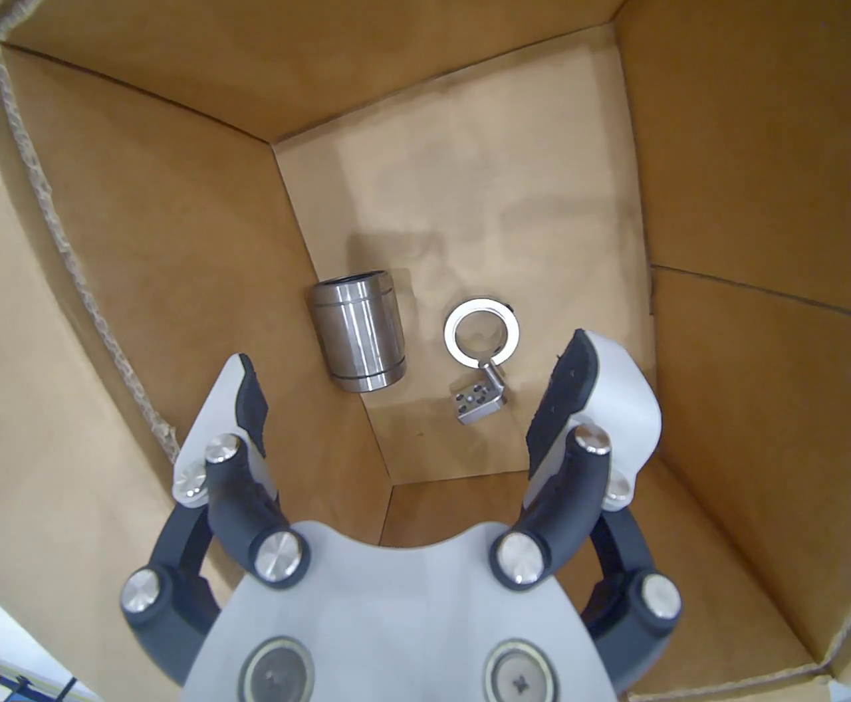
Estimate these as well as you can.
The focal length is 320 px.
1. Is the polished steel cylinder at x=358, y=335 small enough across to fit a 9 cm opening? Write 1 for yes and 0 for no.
1
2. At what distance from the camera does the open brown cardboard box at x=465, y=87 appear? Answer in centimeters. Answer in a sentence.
The open brown cardboard box at x=465, y=87 sits 18.2 cm from the camera.
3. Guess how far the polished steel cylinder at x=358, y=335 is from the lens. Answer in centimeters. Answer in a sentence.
The polished steel cylinder at x=358, y=335 has a depth from the camera of 18.8 cm.
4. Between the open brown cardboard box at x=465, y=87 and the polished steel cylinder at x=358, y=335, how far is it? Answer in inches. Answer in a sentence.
Taking depth into account, the polished steel cylinder at x=358, y=335 and the open brown cardboard box at x=465, y=87 are 6.4 in apart.
